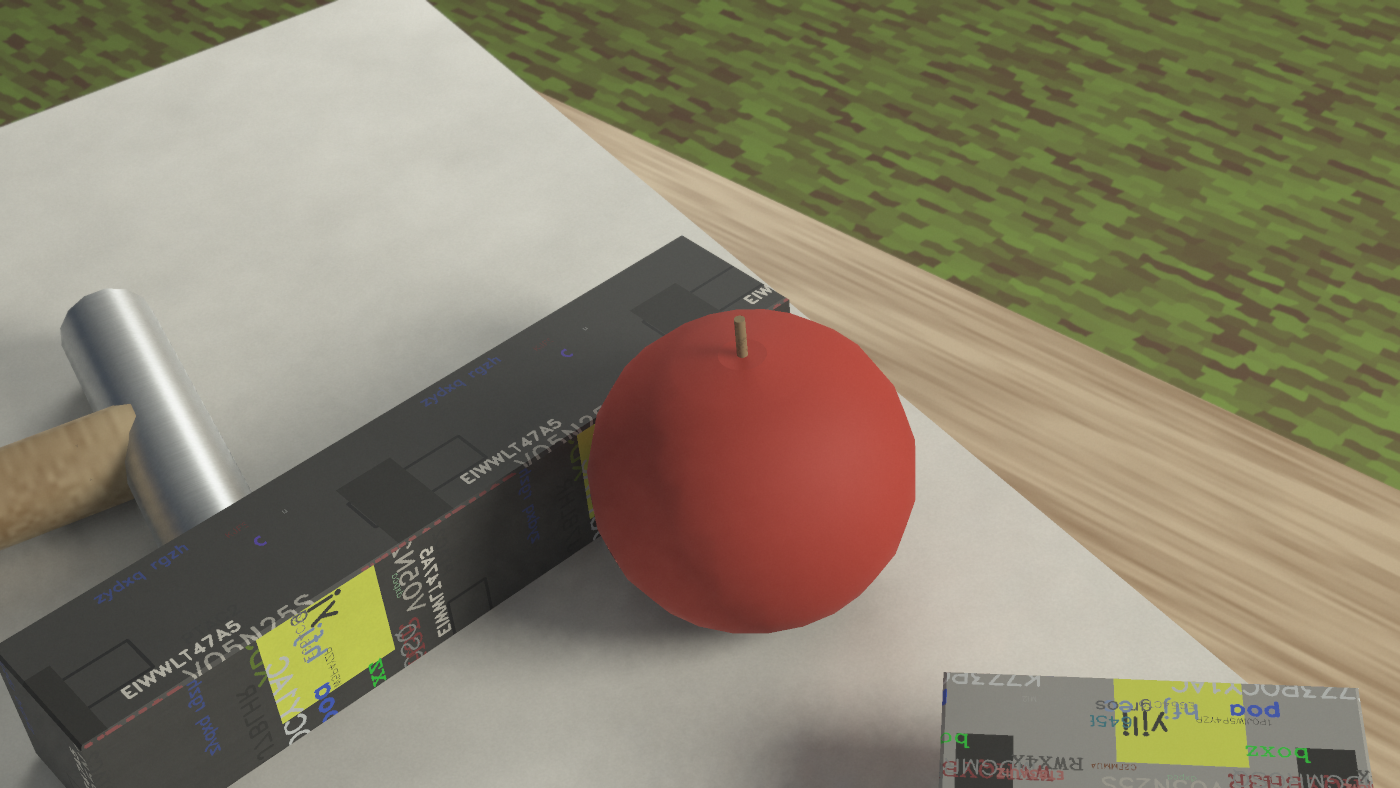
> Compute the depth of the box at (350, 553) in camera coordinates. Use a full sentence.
Relative to the camera, the box at (350, 553) sits at a depth of 475 millimetres.
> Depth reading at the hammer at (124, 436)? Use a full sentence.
The z-distance from the camera to the hammer at (124, 436) is 535 millimetres.
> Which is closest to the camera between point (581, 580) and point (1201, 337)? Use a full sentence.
When point (581, 580) and point (1201, 337) are compared by distance to the camera, the closer is point (581, 580).
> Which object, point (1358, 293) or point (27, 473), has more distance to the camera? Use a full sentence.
Looking at point (1358, 293) and point (27, 473), the one further back is point (1358, 293).
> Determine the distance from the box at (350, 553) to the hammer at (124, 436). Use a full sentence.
The distance from the box at (350, 553) to the hammer at (124, 436) is 95 millimetres.
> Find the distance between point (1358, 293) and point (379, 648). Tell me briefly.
Point (1358, 293) and point (379, 648) are 1242 millimetres apart.
